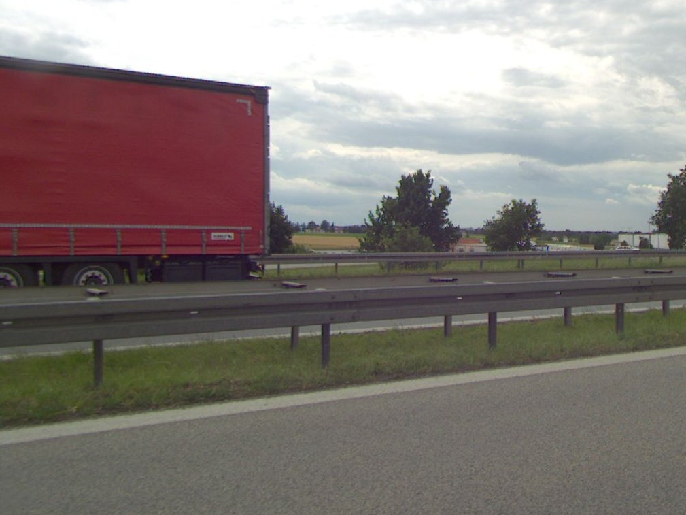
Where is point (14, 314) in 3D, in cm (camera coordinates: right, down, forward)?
(-242, 40, 540)

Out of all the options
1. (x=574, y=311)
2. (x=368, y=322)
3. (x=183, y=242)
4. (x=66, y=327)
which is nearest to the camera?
(x=66, y=327)

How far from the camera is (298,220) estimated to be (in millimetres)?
13416

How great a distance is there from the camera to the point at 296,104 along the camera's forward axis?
13132 mm

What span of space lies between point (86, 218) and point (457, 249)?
50.7 feet

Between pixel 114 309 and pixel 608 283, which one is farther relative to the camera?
pixel 608 283

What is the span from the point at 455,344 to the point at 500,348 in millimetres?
473

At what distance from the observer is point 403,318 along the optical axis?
9295 mm

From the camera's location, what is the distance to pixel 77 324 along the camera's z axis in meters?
5.47

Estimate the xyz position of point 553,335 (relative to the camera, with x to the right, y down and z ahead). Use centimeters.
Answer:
(233, 83, 724)

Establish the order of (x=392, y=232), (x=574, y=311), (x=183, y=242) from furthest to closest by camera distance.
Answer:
(x=392, y=232) → (x=183, y=242) → (x=574, y=311)

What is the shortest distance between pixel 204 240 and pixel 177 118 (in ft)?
7.09

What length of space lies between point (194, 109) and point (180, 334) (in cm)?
577

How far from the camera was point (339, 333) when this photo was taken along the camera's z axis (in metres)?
7.99

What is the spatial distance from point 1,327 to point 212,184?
7566 millimetres

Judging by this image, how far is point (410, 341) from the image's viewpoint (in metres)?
7.30

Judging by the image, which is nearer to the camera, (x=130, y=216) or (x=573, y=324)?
(x=573, y=324)

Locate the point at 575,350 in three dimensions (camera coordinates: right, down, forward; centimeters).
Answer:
(241, 93, 678)

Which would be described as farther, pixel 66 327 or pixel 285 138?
pixel 285 138

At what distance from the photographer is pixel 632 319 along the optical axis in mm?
8538

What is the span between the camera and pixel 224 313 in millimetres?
5972

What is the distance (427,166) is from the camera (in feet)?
187

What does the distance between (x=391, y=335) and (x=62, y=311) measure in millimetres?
3530
